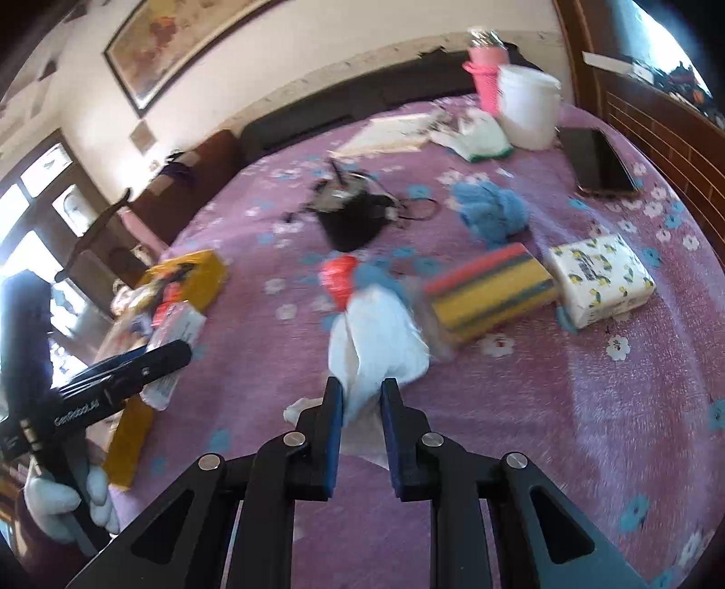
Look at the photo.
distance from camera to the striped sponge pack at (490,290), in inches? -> 6.2 in
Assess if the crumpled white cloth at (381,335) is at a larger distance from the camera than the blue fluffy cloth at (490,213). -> no
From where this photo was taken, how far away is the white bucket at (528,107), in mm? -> 217 mm
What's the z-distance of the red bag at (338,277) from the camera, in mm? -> 201 mm
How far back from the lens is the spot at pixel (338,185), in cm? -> 24.0 cm
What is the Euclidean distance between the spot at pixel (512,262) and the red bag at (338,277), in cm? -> 12.3 cm
